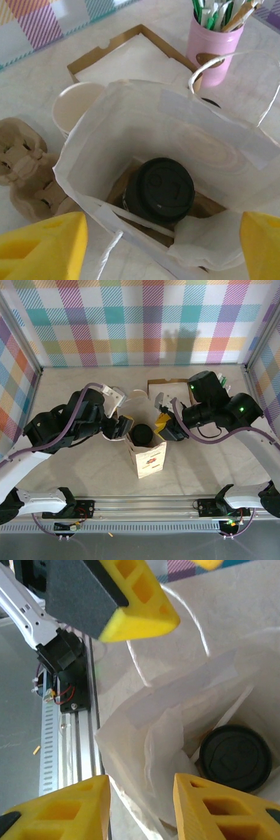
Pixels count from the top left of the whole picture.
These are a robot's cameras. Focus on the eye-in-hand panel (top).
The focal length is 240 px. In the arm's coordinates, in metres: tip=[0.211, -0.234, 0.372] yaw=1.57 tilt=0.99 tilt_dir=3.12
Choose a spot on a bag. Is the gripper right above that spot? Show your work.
Bag: pixel (214, 140)
Spot straight below the gripper: (156, 251)
Offset right in the picture ≈ 0.064 m
Offset up in the picture ≈ 0.114 m
Picture right, in the arm's axes = (cos(yaw), sin(yaw)) = (cos(1.57), sin(1.57)) = (0.001, 1.000)
Picture up, in the arm's axes = (-sin(yaw), cos(yaw)) = (-1.000, 0.001)
Move = offset right · picture right + offset up · picture up = 0.064 · (0.001, 1.000) + 0.114 · (-1.000, 0.001) = (-0.114, 0.064) m
Goal = tip + move = (0.211, -0.234) + (-0.114, 0.064) = (0.097, -0.170) m
Distance to move = √((-0.114)² + 0.064²) = 0.131 m
Lined up (within 0.02 m)? 0.131 ≥ 0.02, so no
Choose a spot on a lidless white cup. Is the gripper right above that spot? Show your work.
Lidless white cup: pixel (77, 108)
Spot straight below the gripper: (156, 251)
Offset right in the picture ≈ -0.116 m
Offset up in the picture ≈ 0.196 m
Picture right, in the arm's axes = (cos(yaw), sin(yaw)) = (cos(1.57), sin(1.57)) = (0.001, 1.000)
Picture up, in the arm's axes = (-sin(yaw), cos(yaw)) = (-1.000, 0.001)
Move = offset right · picture right + offset up · picture up = -0.116 · (0.001, 1.000) + 0.196 · (-1.000, 0.001) = (-0.196, -0.116) m
Goal = tip + move = (0.211, -0.234) + (-0.196, -0.116) = (0.015, -0.350) m
Distance to move = √((-0.196)² + (-0.116)²) = 0.228 m
Lined up (within 0.02 m)? 0.228 ≥ 0.02, so no
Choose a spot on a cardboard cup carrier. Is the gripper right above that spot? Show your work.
Cardboard cup carrier: pixel (15, 170)
Spot straight below the gripper: (156, 251)
Offset right in the picture ≈ -0.233 m
Offset up in the picture ≈ 0.132 m
Picture right, in the arm's axes = (cos(yaw), sin(yaw)) = (cos(1.57), sin(1.57)) = (0.001, 1.000)
Picture up, in the arm's axes = (-sin(yaw), cos(yaw)) = (-1.000, 0.001)
Move = offset right · picture right + offset up · picture up = -0.233 · (0.001, 1.000) + 0.132 · (-1.000, 0.001) = (-0.132, -0.233) m
Goal = tip + move = (0.211, -0.234) + (-0.132, -0.233) = (0.079, -0.467) m
Distance to move = √((-0.132)² + (-0.233)²) = 0.268 m
Lined up (within 0.02 m)? 0.268 ≥ 0.02, so no
